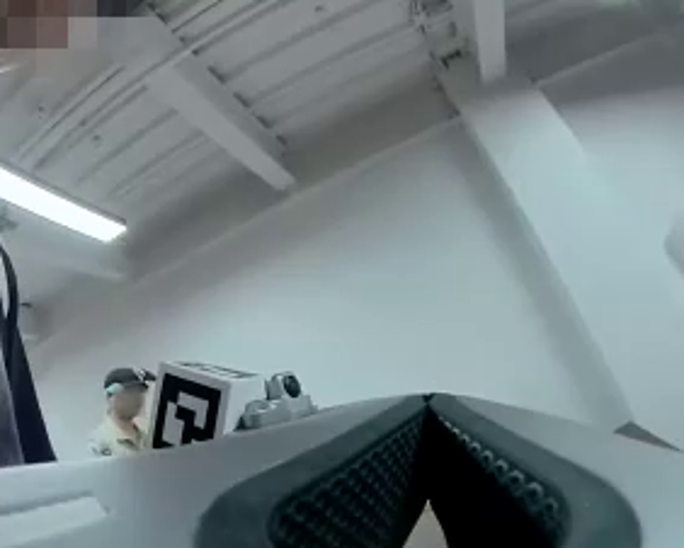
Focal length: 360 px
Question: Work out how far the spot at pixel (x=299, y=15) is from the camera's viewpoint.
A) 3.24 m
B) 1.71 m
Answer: B)

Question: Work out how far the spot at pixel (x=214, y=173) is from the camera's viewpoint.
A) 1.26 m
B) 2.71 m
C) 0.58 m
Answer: B)

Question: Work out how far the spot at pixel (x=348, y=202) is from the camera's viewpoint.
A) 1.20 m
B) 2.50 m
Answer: B)

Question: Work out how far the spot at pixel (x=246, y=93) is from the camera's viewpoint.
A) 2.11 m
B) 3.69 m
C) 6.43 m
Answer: A)

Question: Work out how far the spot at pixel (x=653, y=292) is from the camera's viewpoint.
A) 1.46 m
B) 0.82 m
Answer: A)

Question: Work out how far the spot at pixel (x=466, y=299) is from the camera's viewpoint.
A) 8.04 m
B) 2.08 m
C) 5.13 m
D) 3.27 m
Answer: B)

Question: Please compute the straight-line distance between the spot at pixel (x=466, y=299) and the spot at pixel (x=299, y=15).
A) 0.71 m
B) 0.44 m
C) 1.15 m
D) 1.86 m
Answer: D)

